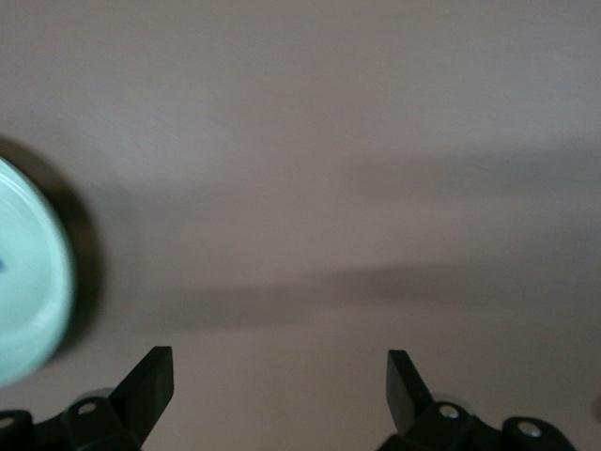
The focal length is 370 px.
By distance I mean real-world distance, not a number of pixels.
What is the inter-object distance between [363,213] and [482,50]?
132mm

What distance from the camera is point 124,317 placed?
0.952ft

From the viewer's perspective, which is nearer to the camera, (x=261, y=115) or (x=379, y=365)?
(x=261, y=115)

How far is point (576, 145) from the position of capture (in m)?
0.245

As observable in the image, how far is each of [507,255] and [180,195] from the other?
242 mm

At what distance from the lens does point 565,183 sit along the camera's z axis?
0.820ft

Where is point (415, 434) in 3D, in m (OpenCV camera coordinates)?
(0.028, 0.052, 0.092)

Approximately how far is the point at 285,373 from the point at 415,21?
272mm

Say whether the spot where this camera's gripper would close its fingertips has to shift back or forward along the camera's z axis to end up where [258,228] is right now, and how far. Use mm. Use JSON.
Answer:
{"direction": "forward", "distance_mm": 105}

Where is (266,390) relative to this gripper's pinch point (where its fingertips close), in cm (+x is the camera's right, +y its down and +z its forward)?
(-2.0, 6.9, 13.2)

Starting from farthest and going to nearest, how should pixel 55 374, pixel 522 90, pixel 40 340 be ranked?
pixel 55 374 → pixel 40 340 → pixel 522 90

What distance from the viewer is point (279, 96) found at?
9.84 inches

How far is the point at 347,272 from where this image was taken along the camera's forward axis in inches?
10.70

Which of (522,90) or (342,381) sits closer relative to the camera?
(522,90)

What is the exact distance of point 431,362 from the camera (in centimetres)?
28.3

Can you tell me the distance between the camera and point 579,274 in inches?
10.32

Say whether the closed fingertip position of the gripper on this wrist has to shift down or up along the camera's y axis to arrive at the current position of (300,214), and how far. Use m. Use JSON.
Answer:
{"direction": "up", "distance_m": 0.073}

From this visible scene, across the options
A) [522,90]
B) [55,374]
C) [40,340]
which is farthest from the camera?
[55,374]

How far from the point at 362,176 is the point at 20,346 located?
300 mm

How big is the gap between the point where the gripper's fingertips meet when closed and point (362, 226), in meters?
0.130

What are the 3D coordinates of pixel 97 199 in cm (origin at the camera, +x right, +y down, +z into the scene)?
(-15.5, -2.2, 27.2)

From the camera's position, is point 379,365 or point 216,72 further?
point 379,365

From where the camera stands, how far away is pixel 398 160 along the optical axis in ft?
0.832

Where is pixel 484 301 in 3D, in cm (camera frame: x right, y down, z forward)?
(13.5, 5.3, 27.0)

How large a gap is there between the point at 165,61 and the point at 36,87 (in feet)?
0.320

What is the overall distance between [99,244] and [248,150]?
138 millimetres

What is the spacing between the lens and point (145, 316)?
28.9 cm
